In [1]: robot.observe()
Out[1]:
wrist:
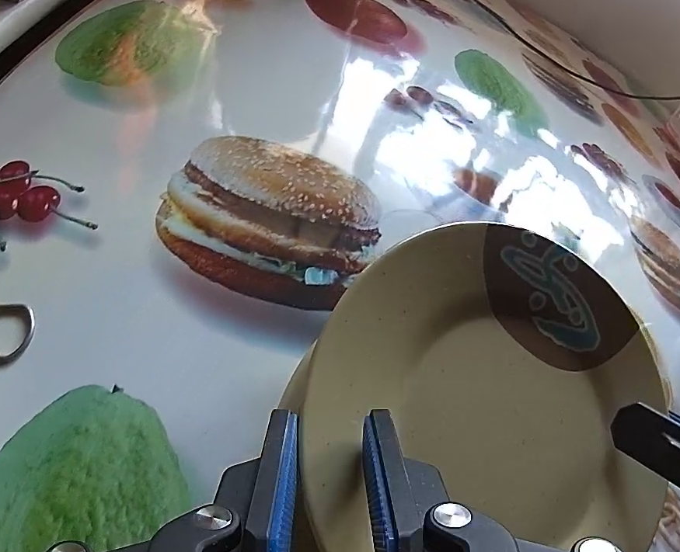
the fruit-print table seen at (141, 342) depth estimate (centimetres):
15
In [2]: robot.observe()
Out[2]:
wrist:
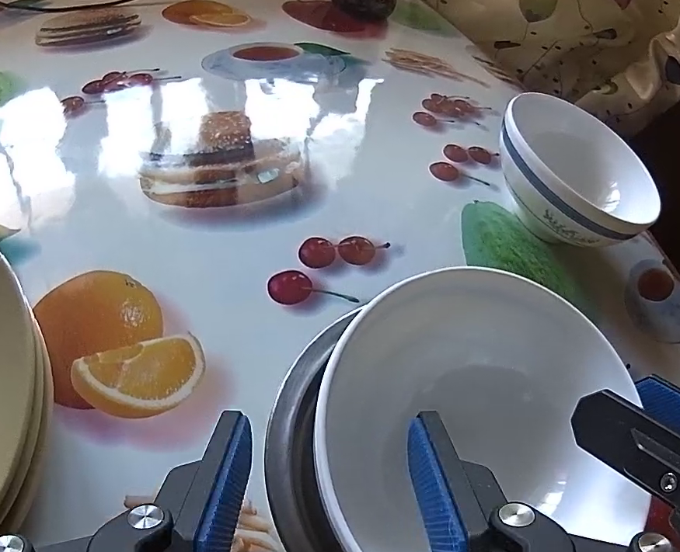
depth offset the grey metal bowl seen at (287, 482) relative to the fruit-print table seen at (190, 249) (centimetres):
-9
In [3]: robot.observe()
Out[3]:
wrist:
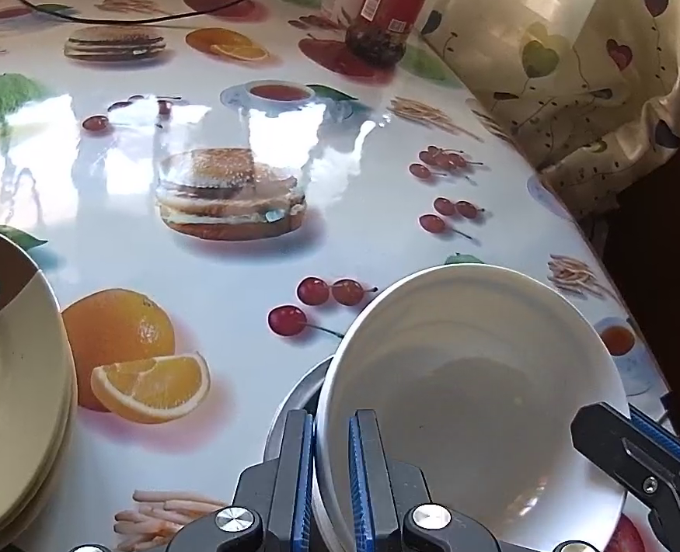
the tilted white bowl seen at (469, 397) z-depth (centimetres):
16
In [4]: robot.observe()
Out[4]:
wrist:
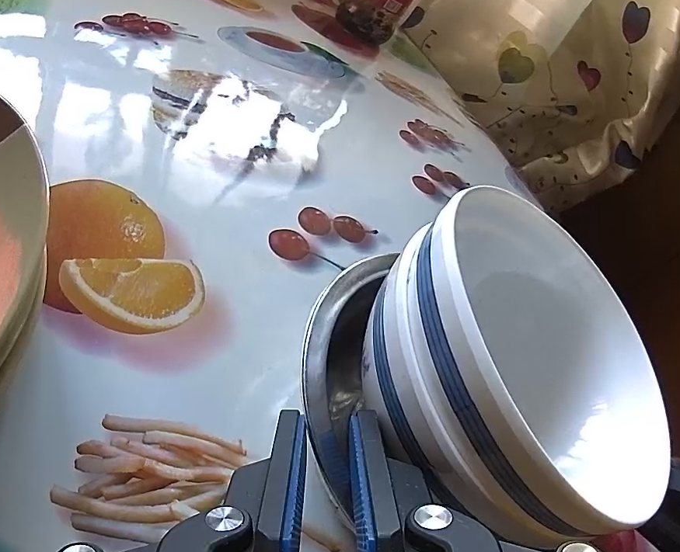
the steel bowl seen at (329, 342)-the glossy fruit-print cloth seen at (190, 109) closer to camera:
steel bowl
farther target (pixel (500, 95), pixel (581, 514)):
pixel (500, 95)
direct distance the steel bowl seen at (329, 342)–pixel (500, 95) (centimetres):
59
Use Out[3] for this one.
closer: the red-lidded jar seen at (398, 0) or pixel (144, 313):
pixel (144, 313)
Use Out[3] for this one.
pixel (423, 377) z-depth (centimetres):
15
